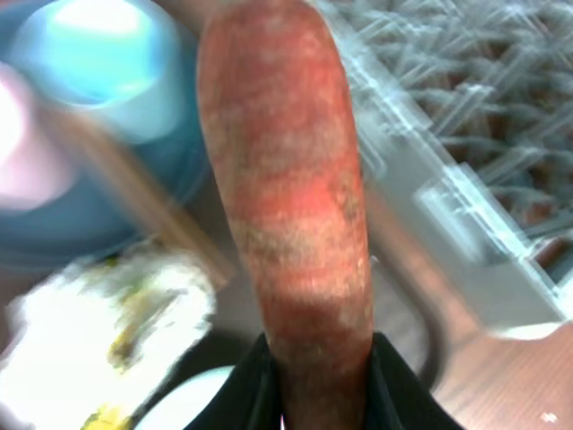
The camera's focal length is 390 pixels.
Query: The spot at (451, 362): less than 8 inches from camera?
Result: nope
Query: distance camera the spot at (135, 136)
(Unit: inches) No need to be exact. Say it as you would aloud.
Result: twelve inches
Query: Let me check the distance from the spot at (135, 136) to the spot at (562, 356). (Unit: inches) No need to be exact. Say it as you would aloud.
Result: fifteen inches
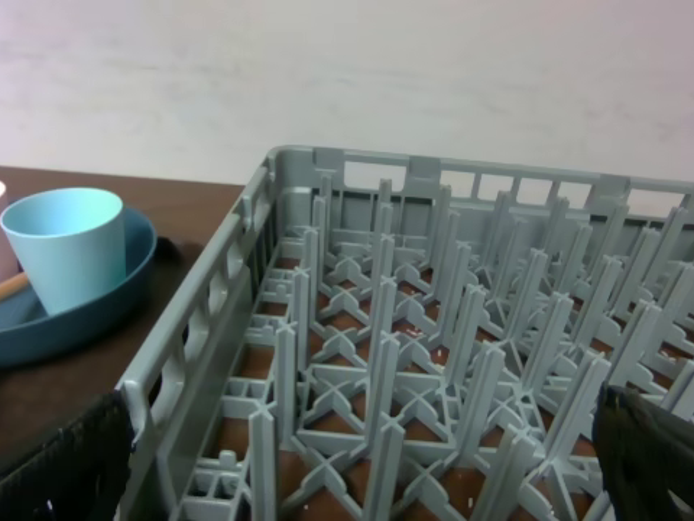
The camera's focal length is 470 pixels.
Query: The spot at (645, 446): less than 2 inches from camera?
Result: nope
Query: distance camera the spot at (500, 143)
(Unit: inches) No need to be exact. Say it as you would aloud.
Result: twenty-three inches
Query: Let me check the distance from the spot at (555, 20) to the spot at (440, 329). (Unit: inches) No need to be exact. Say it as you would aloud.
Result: fifteen inches
